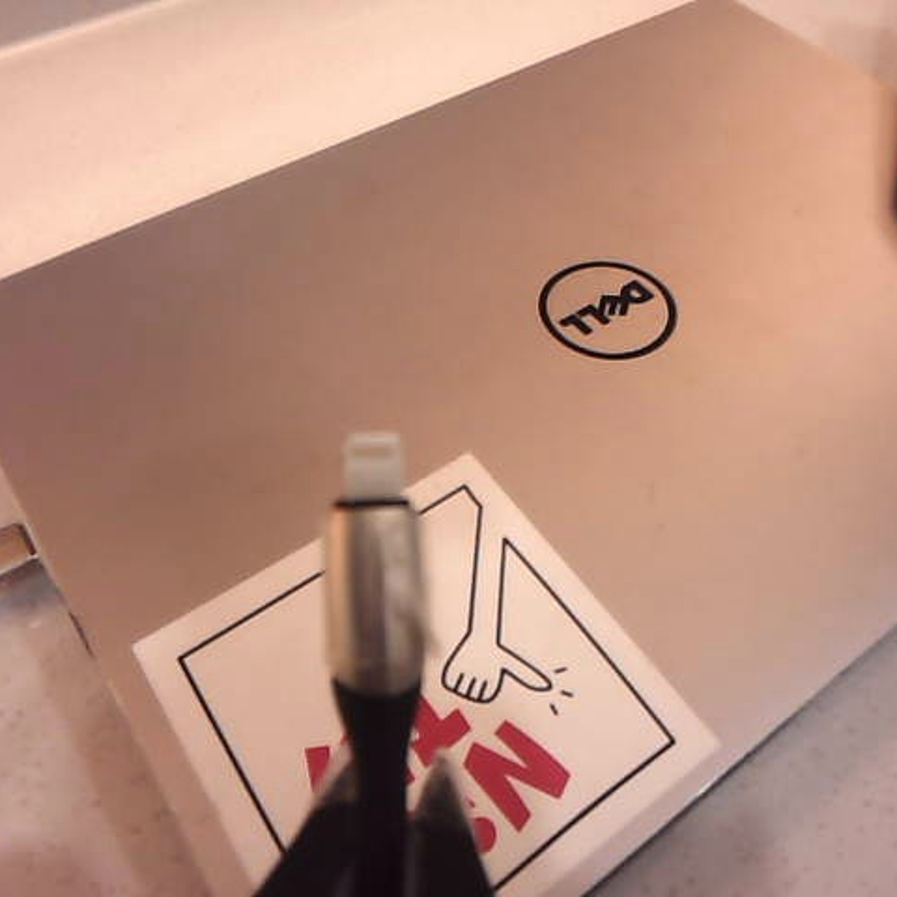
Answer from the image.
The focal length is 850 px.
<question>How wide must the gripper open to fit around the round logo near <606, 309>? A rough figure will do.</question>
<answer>It's about 4 cm across.</answer>
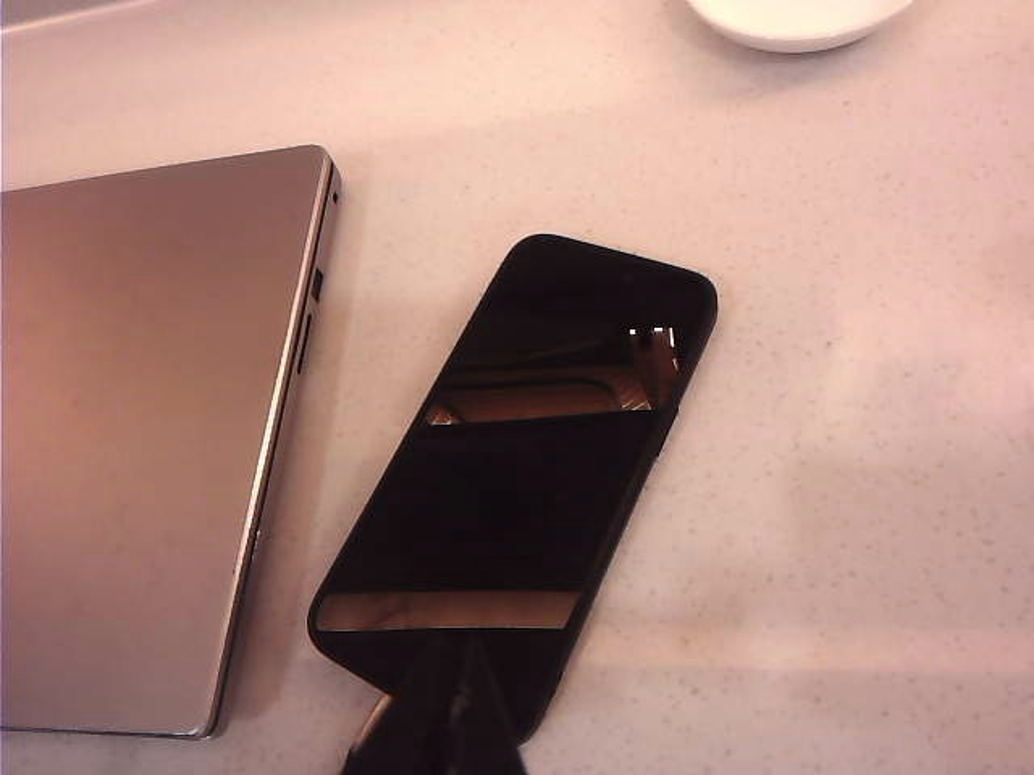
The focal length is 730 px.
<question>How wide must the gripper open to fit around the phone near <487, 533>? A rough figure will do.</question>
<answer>It's about 8 cm across.</answer>
